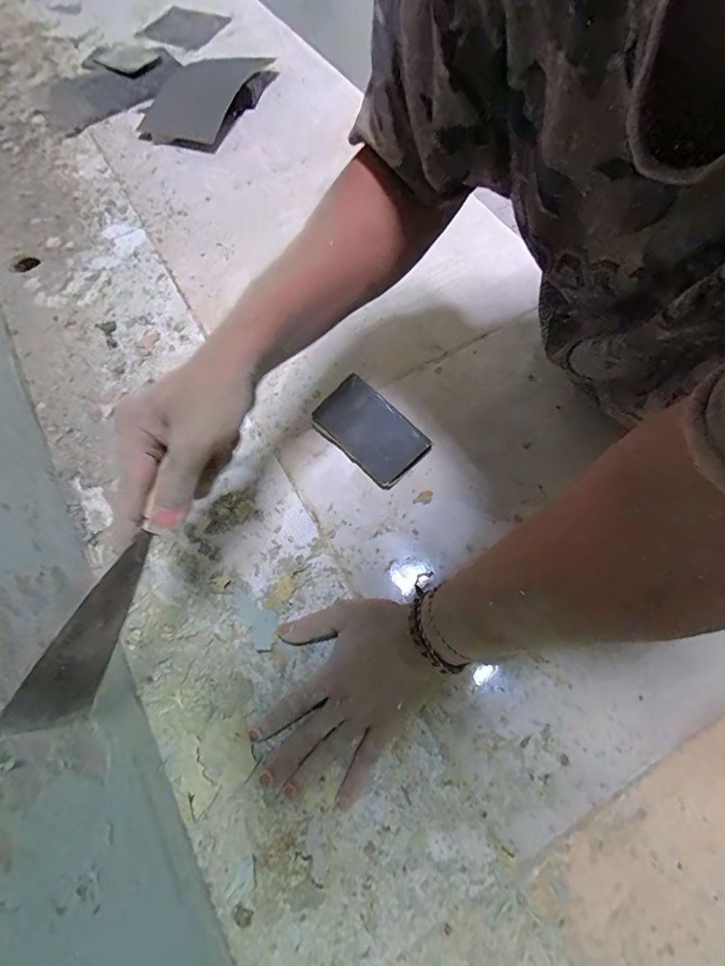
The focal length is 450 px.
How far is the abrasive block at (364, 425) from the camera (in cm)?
46.0
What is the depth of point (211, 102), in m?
0.70
